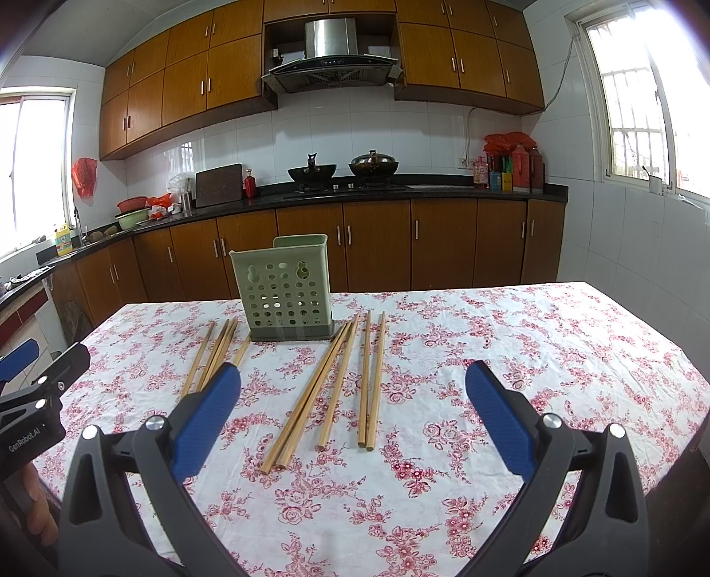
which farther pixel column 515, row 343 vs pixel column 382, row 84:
Pixel column 382, row 84.
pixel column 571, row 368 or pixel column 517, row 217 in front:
Pixel column 571, row 368.
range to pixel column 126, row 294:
1.37 m.
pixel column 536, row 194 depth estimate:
1.43 m.
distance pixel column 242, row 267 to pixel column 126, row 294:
1.73 m.
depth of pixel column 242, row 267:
0.34 m.
